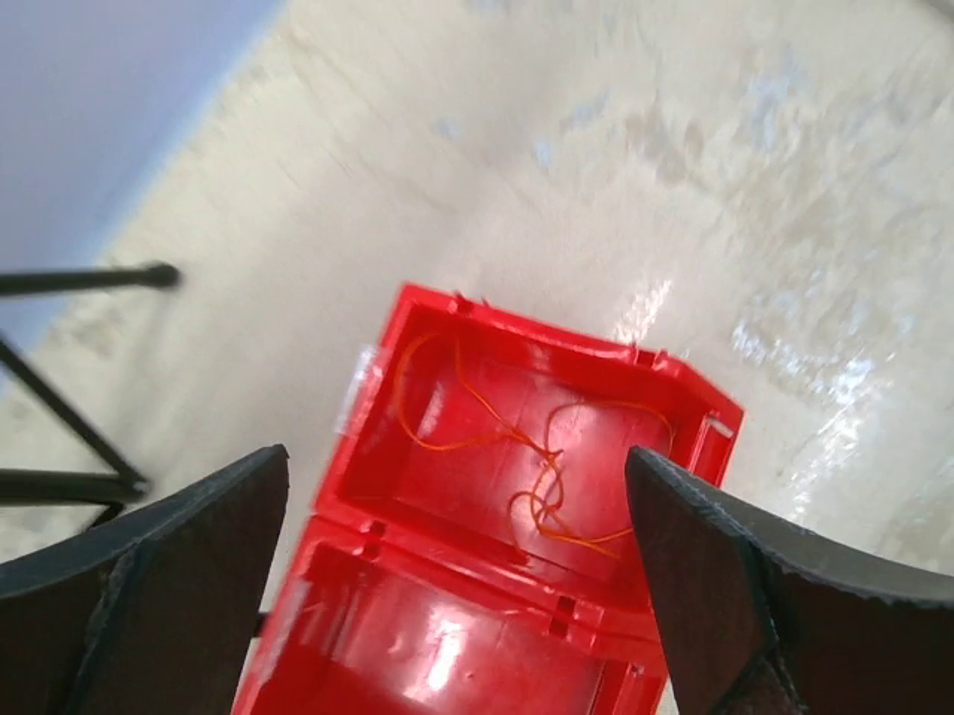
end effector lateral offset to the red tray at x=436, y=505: Left by 21 millimeters.
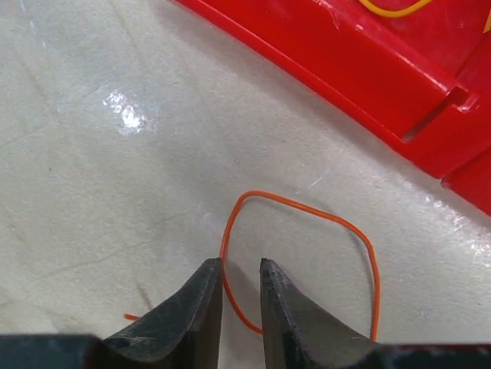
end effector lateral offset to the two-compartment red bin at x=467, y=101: Right by 54 millimeters.
